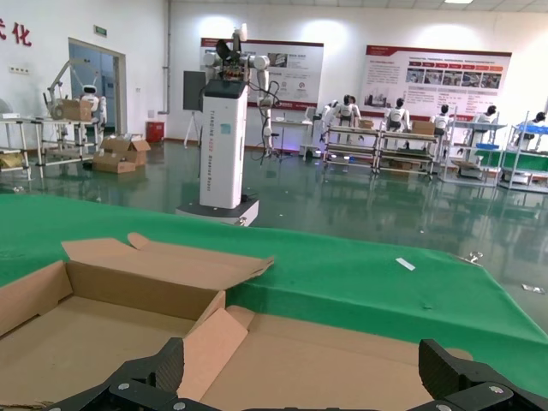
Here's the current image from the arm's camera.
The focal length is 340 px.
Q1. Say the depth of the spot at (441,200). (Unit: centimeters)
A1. Approx. 445 cm

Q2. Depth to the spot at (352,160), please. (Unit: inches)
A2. Approx. 243 in

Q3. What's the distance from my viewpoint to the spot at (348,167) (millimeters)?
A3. Approx. 6092 mm

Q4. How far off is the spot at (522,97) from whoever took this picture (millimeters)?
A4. Approx. 5752 mm

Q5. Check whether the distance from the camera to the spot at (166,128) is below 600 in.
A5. Yes

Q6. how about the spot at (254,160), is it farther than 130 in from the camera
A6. Yes

